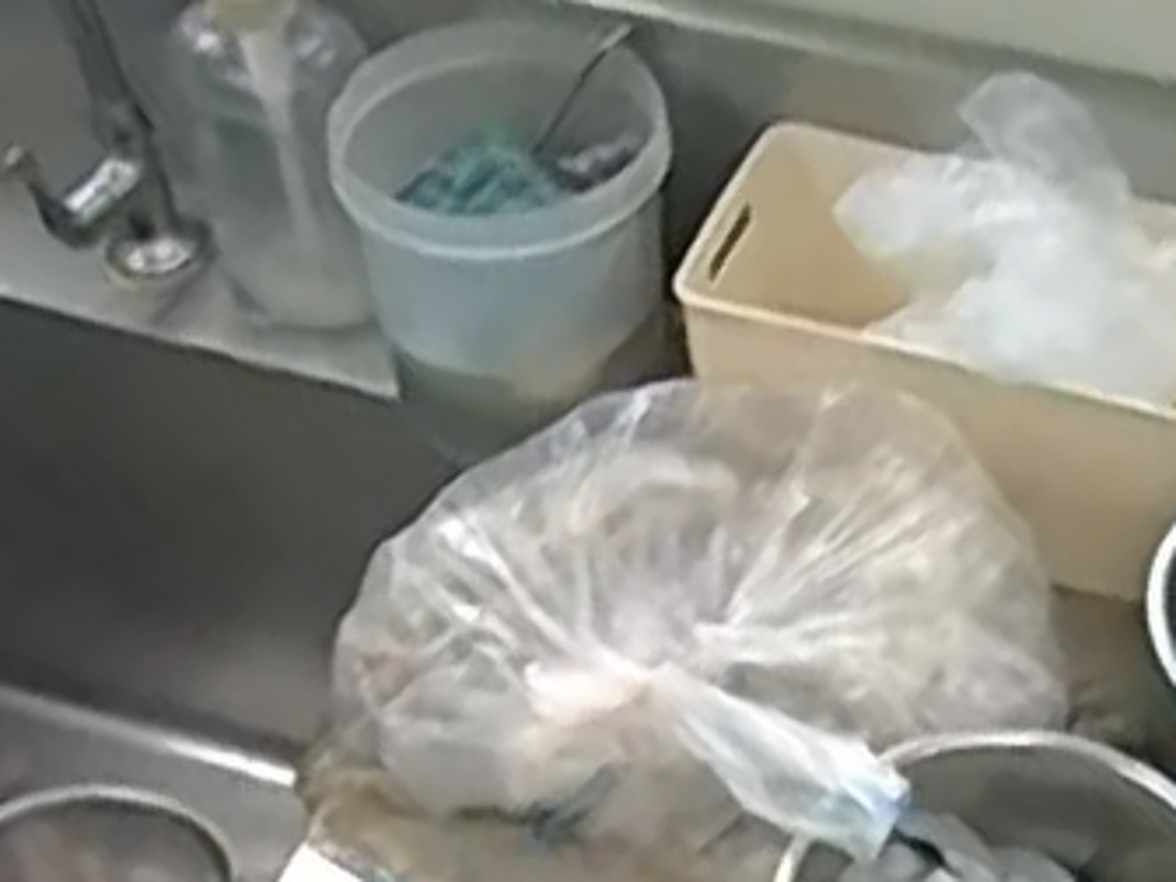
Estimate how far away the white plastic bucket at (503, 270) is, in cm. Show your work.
Endpoints: (498, 17), (498, 421)
True size ≈ 18.5 cm
Size in pixels = 421 - 17 = 404 px
Focal length ≈ 2060 px
Depth = focal length * true size / size in pixels = 2060 * 18.5 / 404 = 94.3 cm
